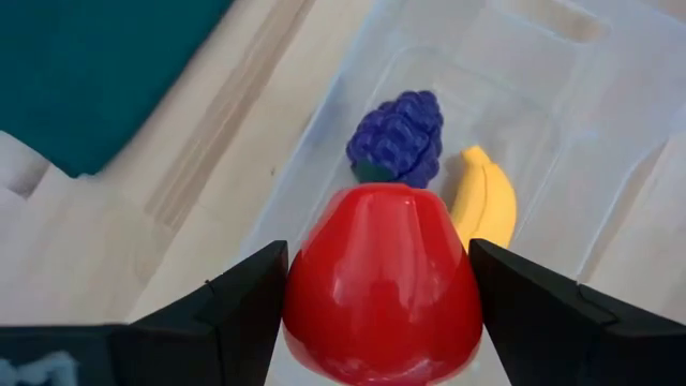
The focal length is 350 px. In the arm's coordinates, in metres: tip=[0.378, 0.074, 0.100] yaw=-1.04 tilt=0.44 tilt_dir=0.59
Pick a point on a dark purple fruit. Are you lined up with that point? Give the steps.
Dark purple fruit: at (399, 137)
Going straight down, the gripper lands at: (378, 253)
Gap right in the image: about 0.015 m
Gap up in the image: about 0.051 m
Image right, in the arm's axes = (cos(yaw), sin(yaw)) = (cos(-1.04), sin(-1.04)) = (0.506, -0.862)
Image up, in the arm's axes = (-sin(yaw), cos(yaw)) = (0.862, 0.506)
Move = gap right * image right + gap up * image up = 0.015 * (0.506, -0.862) + 0.051 * (0.862, 0.506) = (0.052, 0.013) m
New position = tip + move = (0.378, 0.074) + (0.052, 0.013) = (0.430, 0.087) m
Length of the move = sqrt(0.052^2 + 0.013^2) = 0.054 m
Lined up (within 0.02 m)? 0.054 >= 0.02, so no
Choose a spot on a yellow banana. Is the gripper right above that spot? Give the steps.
Yellow banana: at (482, 198)
Going straight down, the gripper lands at: (378, 253)
Gap right in the image: about 0.059 m
Gap up in the image: about 0.022 m
Image right, in the arm's axes = (cos(yaw), sin(yaw)) = (cos(-1.04), sin(-1.04)) = (0.506, -0.862)
Image up, in the arm's axes = (-sin(yaw), cos(yaw)) = (0.862, 0.506)
Move = gap right * image right + gap up * image up = 0.059 * (0.506, -0.862) + 0.022 * (0.862, 0.506) = (0.049, -0.040) m
New position = tip + move = (0.378, 0.074) + (0.049, -0.040) = (0.427, 0.034) m
Length of the move = sqrt(0.049^2 + (-0.040)^2) = 0.063 m
Lined up (within 0.02 m)? 0.063 >= 0.02, so no
